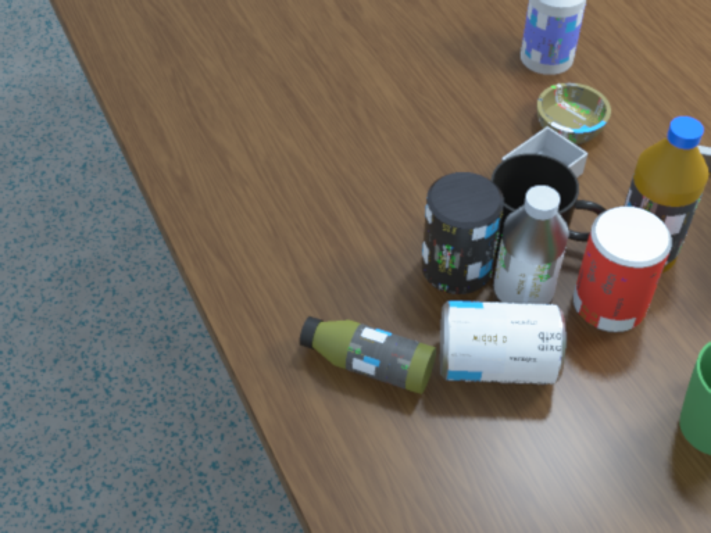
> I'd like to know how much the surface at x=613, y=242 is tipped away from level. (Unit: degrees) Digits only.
0
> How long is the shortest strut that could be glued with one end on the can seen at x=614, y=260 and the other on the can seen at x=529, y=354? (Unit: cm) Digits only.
4.0
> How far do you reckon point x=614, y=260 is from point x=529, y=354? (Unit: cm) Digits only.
11.7
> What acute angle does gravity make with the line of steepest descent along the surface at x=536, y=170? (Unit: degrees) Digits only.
1
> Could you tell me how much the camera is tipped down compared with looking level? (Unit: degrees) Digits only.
51
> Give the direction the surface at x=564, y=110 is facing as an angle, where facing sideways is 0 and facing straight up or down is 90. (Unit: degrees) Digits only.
89
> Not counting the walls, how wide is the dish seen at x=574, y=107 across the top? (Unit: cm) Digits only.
7.5
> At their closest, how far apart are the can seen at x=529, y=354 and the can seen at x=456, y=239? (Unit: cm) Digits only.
4.3
